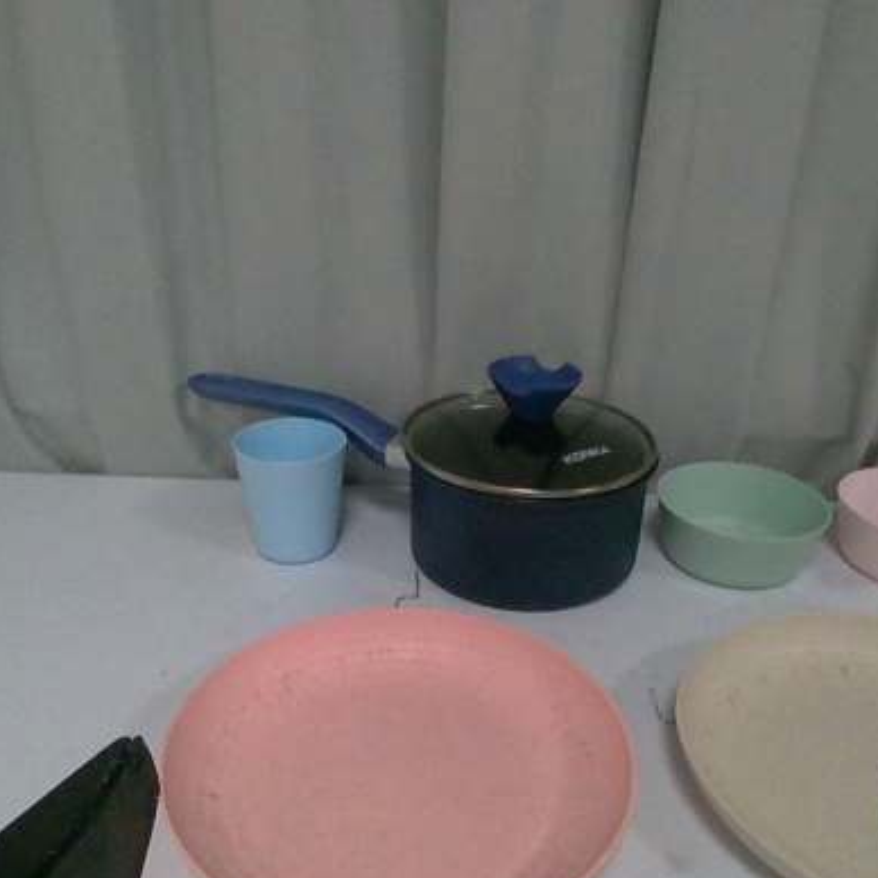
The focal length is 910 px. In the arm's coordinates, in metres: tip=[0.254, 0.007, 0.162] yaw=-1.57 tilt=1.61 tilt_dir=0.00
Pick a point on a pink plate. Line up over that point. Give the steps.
Pink plate: at (403, 777)
Going straight down, the gripper lands: below the picture
Error right in the picture ≈ -0.008 m
Error up in the picture ≈ 0.270 m
Picture right, in the arm's axes = (cos(yaw), sin(yaw)) = (cos(-1.57), sin(-1.57)) = (0.001, -1.000)
Picture up, in the arm's axes = (-sin(yaw), cos(yaw)) = (1.000, 0.001)
Move = error right × picture right + error up × picture up = -0.008 × (0.001, -1.000) + 0.270 × (1.000, 0.001) = (0.270, 0.008) m
Target = tip + move = (0.254, 0.007) + (0.270, 0.008) = (0.524, 0.015) m
Distance to move = √(0.270² + 0.008²) = 0.270 m
Lined up before the move (within 0.02 m)? 0.270 ≥ 0.02, so no
